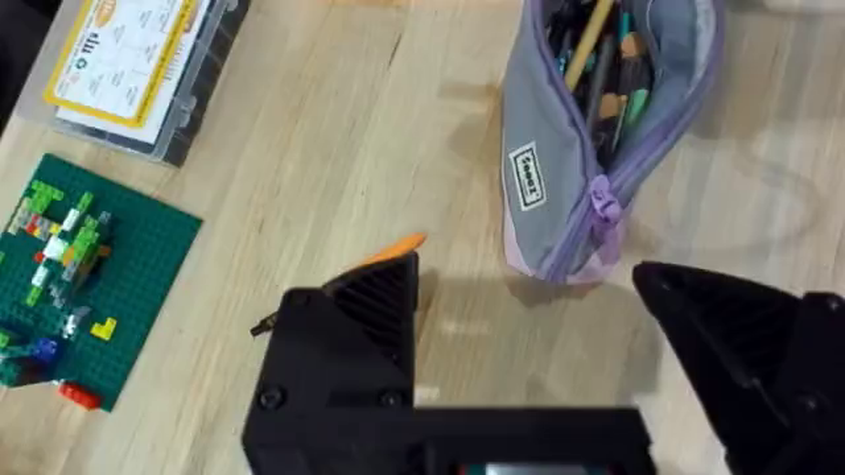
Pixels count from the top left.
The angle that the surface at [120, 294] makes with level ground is 2°.
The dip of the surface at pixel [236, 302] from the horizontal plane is 0°.
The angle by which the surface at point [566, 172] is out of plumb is 30°.
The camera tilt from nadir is 13°.
